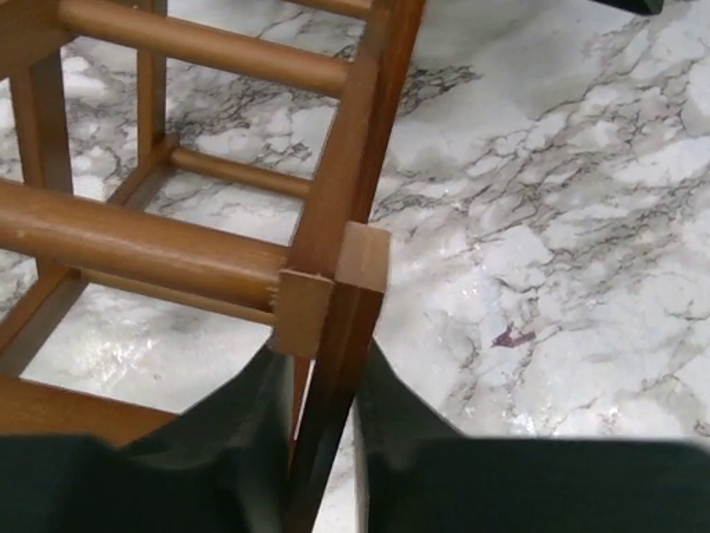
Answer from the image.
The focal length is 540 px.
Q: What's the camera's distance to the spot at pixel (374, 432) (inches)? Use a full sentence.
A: Seen from the camera, the spot at pixel (374, 432) lies at a depth of 3.2 inches.
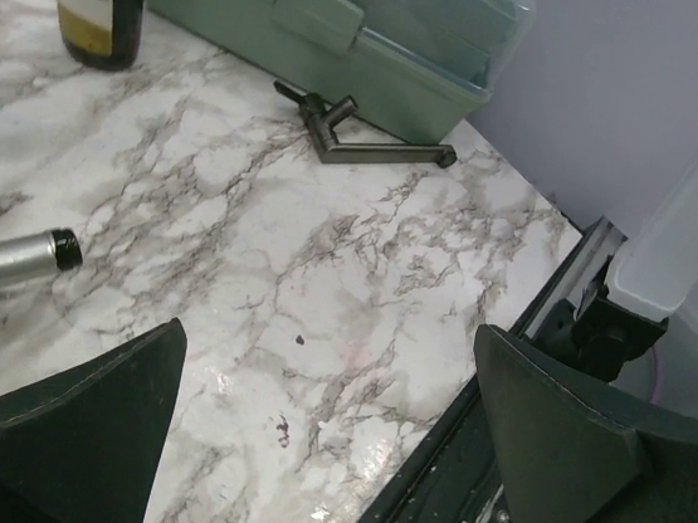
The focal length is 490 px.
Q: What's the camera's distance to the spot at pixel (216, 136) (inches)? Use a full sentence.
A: Seen from the camera, the spot at pixel (216, 136) lies at a depth of 20.9 inches.
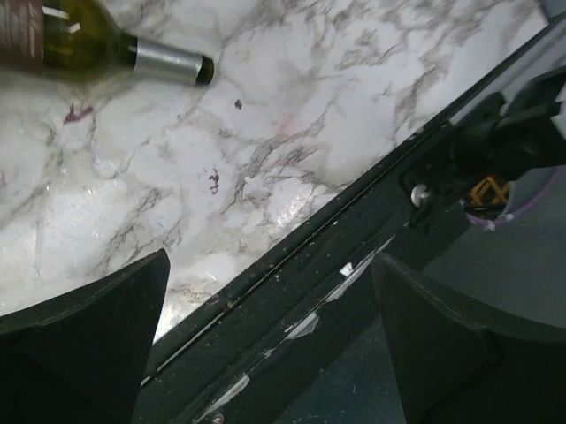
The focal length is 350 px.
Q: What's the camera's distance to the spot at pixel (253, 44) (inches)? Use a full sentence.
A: Seen from the camera, the spot at pixel (253, 44) lies at a depth of 14.1 inches.
